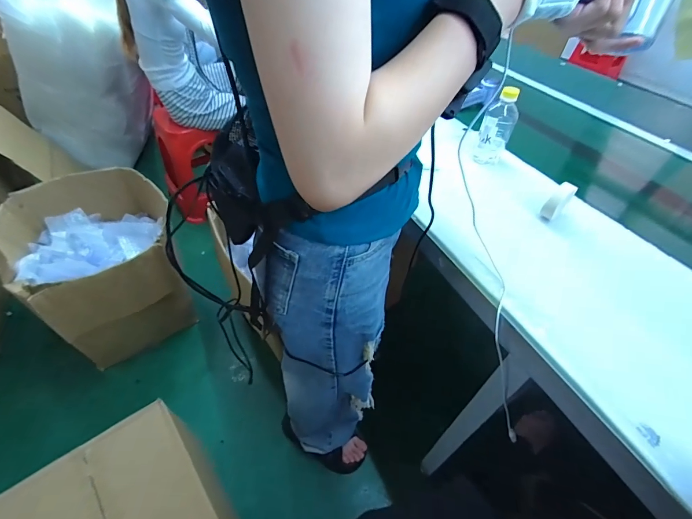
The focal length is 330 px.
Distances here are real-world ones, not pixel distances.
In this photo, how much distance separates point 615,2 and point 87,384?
1485 mm

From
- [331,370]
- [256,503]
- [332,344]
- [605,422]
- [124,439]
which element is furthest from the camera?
[256,503]

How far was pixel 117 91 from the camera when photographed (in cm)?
158.0

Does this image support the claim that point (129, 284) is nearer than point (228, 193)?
No

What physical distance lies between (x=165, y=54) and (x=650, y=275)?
60.80 inches

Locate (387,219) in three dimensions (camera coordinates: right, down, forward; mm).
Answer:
(52, -50, 415)

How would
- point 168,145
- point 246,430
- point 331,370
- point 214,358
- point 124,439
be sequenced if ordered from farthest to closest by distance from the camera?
1. point 168,145
2. point 214,358
3. point 246,430
4. point 124,439
5. point 331,370

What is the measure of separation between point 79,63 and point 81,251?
876 millimetres

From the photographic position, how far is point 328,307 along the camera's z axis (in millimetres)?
441

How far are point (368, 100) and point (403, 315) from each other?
1111mm

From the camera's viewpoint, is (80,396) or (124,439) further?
(80,396)

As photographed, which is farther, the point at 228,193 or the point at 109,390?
the point at 109,390

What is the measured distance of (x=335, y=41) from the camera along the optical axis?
7.84 inches

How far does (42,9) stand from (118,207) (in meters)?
0.843

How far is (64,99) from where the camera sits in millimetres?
1491

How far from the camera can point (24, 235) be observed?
1121mm

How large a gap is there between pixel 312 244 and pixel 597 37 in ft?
1.256

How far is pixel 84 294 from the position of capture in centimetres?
91.7

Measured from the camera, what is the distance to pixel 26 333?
1.149 meters

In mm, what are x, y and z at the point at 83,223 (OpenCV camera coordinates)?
(-962, -133, 1219)

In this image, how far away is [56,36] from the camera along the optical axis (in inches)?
50.19

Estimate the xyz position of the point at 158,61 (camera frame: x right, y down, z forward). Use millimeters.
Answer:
(-685, -721, 1214)

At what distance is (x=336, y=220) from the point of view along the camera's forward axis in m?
0.380
